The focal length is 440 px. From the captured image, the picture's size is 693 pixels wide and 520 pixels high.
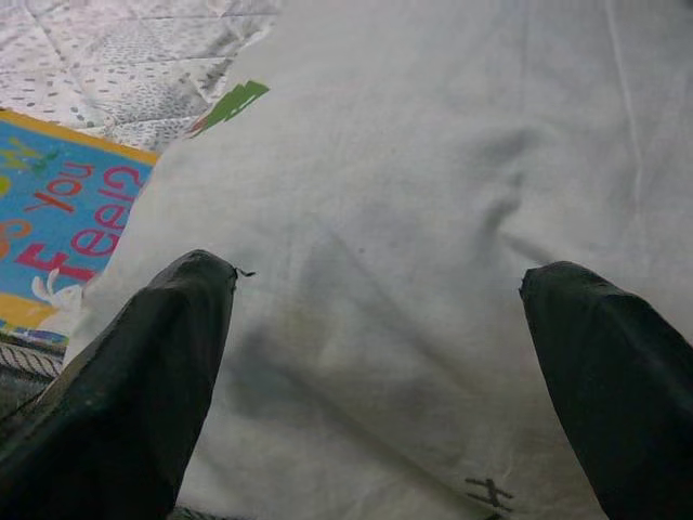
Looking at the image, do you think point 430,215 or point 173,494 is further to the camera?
point 430,215

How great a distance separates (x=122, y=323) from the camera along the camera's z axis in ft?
0.219

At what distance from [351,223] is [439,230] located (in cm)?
3.0

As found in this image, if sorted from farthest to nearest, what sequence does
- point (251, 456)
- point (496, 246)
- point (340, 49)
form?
point (340, 49), point (251, 456), point (496, 246)

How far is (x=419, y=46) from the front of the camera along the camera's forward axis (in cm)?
19.0

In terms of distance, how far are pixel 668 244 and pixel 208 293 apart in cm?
12.5

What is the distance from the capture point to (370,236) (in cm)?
15.0

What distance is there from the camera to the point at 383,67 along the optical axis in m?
0.187

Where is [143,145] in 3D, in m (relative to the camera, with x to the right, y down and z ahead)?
(-0.175, -0.092, 0.370)

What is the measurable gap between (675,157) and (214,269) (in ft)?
0.467

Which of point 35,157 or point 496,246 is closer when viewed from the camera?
point 496,246

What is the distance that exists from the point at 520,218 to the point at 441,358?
52 millimetres

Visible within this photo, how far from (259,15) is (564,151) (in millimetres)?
568

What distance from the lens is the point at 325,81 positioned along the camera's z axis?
0.635ft

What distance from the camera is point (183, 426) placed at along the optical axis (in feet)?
0.240

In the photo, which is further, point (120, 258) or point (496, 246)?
point (120, 258)

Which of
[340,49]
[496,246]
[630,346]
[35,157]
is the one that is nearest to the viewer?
[630,346]

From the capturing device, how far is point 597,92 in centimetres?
15.8

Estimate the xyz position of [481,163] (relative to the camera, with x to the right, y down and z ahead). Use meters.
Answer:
(0.044, -0.031, 0.148)

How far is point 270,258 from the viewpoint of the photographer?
0.530ft

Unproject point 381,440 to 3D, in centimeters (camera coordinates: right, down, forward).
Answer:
(1.3, 7.3, 17.4)

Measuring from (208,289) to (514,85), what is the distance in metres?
0.138

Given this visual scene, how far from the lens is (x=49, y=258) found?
0.275m
